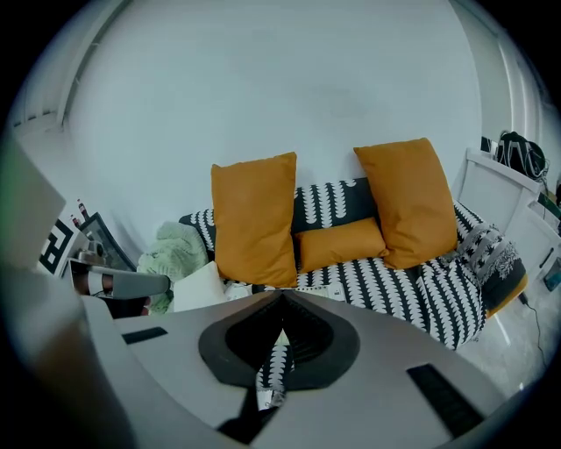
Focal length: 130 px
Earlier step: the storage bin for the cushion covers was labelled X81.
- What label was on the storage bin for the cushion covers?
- X81
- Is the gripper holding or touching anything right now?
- It seems to have a piece of black and white patterned fabric at its tip.
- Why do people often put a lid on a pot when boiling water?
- A lid keeps the heat in, so the water boils faster.
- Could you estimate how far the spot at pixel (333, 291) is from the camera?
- about 14.5in
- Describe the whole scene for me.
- A wide-angle view shows a sofa with a black and white patterned cover against a plain pale wall, with mustard-orange cushions on it. A fluffy pale green item sits at the left end, and there is white furniture on the right. Part of the gripper fills the bottom of the view.
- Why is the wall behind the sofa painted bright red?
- The wall behind the sofa isn't red; it is a plain pale colour.
